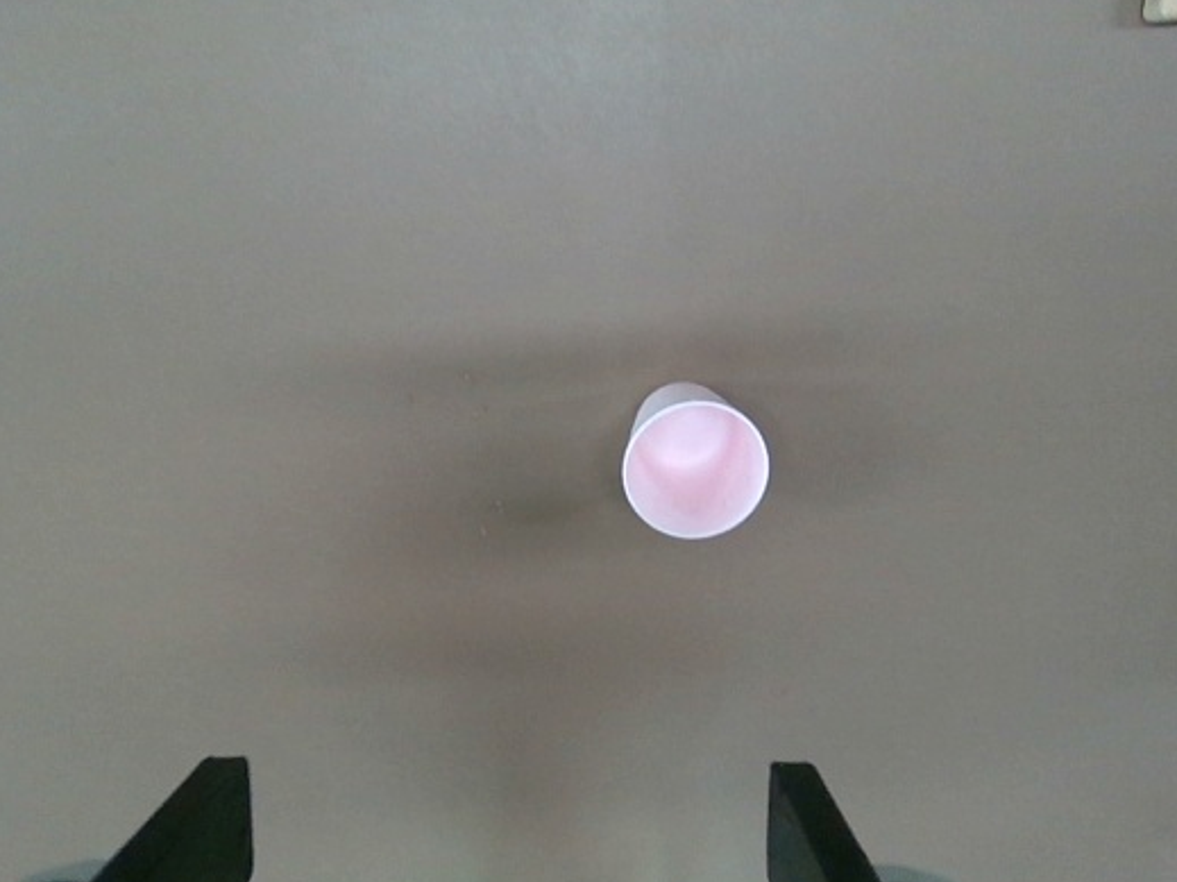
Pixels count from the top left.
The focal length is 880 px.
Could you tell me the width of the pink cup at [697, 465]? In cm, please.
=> 8.4 centimetres
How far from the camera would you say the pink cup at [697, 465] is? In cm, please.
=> 53.0 centimetres
